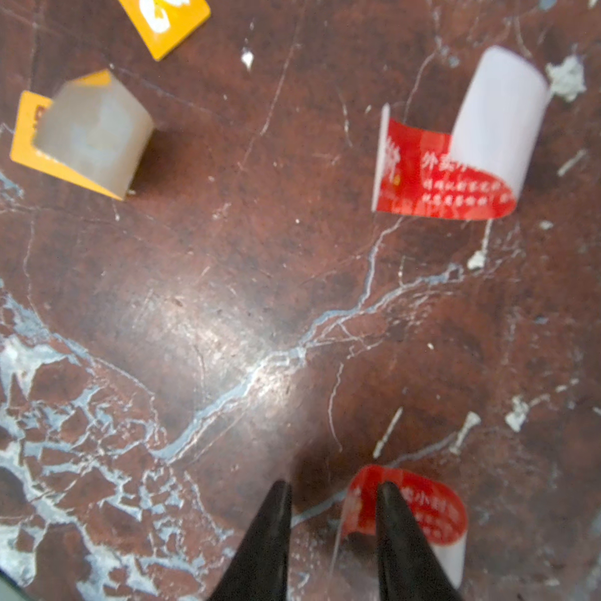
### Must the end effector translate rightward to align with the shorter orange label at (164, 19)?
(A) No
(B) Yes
A

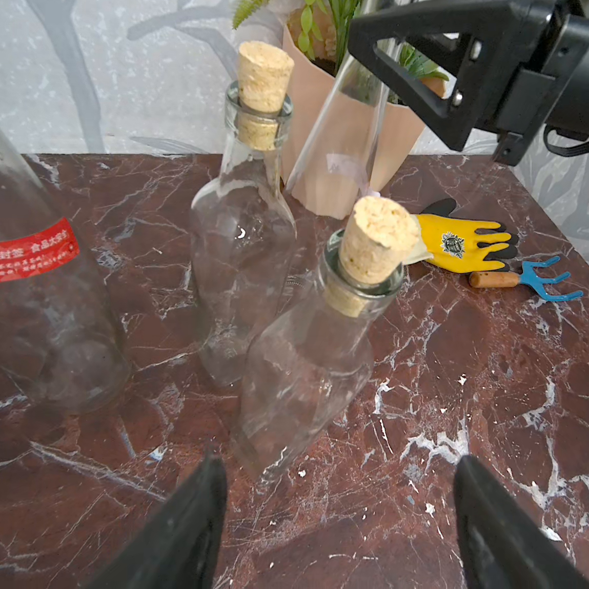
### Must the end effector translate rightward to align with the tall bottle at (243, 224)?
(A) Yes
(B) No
B

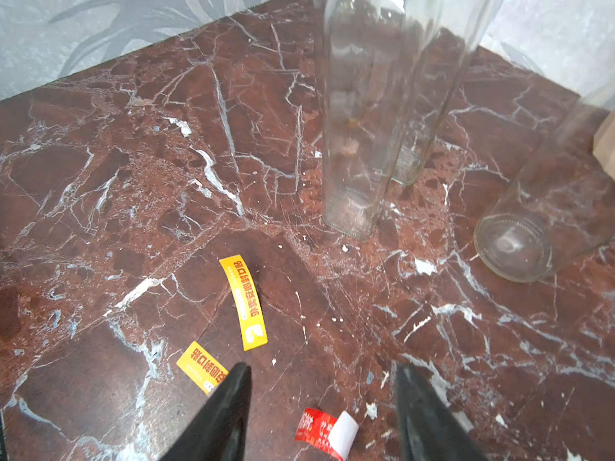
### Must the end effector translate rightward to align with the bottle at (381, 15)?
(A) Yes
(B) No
A

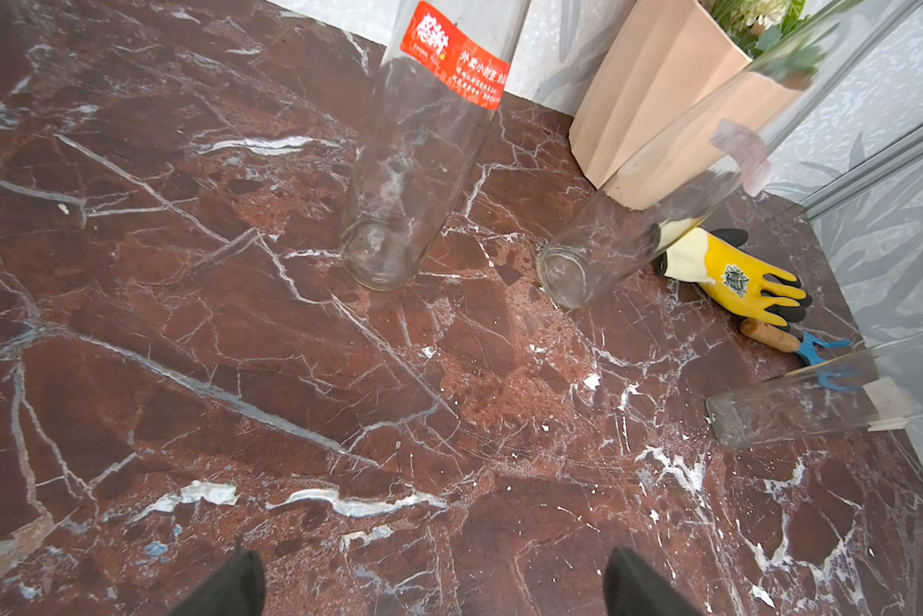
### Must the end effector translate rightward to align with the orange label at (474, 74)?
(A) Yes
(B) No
A

